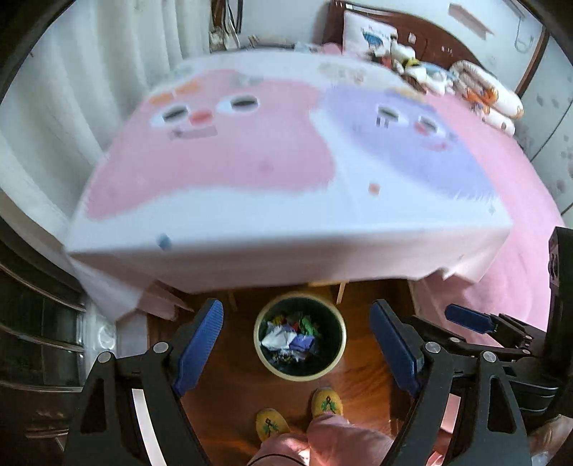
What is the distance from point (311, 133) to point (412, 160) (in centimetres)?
14.5

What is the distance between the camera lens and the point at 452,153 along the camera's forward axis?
297mm

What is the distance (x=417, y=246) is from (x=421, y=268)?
0.098 meters

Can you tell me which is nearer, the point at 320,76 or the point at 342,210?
the point at 342,210

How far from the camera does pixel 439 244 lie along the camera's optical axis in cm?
23.9

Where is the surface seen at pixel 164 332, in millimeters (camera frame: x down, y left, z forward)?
(324, 481, 669)

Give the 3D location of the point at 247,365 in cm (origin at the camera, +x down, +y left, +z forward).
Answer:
(41.8, 16.5, 67.5)

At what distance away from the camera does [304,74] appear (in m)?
0.369

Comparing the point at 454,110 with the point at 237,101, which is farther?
the point at 454,110

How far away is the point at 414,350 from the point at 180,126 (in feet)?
1.148

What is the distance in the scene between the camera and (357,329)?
0.767 metres

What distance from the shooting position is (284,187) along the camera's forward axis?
21.3 centimetres

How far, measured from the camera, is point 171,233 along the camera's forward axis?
0.179 m

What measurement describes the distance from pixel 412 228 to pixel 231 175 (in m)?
0.197

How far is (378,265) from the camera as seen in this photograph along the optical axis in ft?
0.879

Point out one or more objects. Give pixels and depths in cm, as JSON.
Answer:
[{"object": "trash bin", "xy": [299, 342], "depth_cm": 59.6}]

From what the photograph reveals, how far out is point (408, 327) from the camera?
0.086 metres

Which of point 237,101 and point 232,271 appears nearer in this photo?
point 232,271
